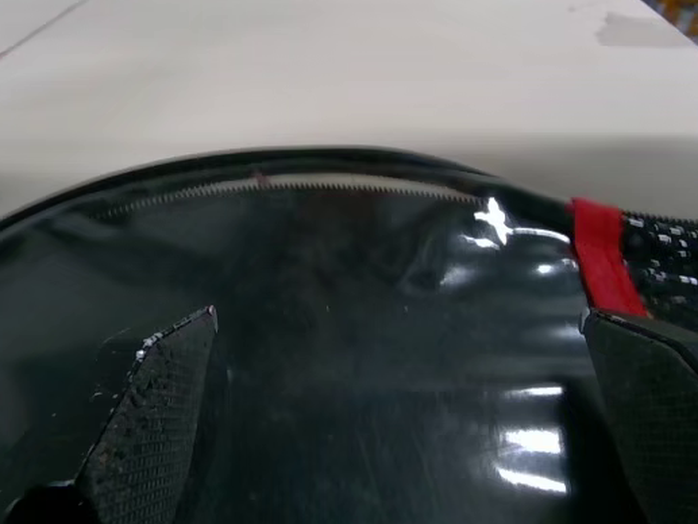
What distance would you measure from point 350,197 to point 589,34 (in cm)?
23.3

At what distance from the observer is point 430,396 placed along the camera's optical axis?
0.327ft

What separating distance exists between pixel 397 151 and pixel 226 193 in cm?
4.9

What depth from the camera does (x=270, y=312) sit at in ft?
0.38

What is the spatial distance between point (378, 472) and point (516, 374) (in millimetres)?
33

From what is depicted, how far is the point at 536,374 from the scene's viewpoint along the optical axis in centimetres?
10.2

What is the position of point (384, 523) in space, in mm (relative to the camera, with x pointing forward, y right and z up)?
(84, 6, -42)

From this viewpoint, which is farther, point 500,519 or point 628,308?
point 628,308

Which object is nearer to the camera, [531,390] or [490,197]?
[531,390]

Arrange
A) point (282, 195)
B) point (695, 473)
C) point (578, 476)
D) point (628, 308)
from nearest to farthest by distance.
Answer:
1. point (695, 473)
2. point (578, 476)
3. point (628, 308)
4. point (282, 195)

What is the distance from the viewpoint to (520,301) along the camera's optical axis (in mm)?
115

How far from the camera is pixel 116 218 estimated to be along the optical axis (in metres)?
0.14

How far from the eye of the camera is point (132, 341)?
0.251 feet

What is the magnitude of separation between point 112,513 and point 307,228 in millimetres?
86

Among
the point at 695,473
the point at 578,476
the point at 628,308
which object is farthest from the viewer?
the point at 628,308

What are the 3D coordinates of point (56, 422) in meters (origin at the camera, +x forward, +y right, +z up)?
(0.061, -0.035, -0.019)

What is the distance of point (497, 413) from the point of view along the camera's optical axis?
0.316 feet

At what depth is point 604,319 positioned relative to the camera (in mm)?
93

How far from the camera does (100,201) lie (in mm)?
145

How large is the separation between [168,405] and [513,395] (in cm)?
6.2

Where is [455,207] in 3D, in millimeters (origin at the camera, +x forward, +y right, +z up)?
(135, 27, 14)

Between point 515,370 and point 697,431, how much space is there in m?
0.04
